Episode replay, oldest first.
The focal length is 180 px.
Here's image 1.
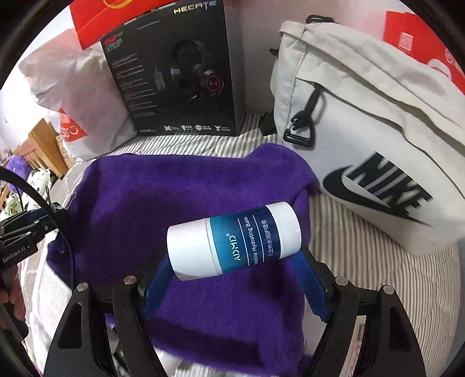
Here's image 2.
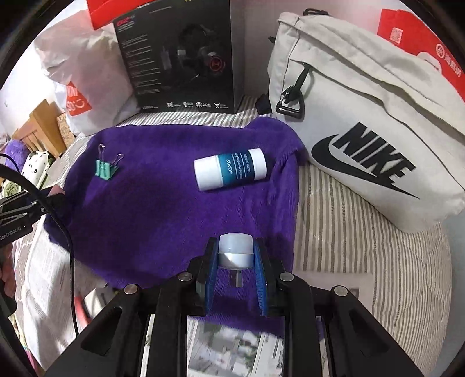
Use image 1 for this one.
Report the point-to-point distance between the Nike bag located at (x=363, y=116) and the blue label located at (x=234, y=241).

15.2 cm

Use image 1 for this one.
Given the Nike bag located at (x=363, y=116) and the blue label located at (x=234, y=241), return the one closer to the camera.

The blue label

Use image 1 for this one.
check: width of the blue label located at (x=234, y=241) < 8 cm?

Yes

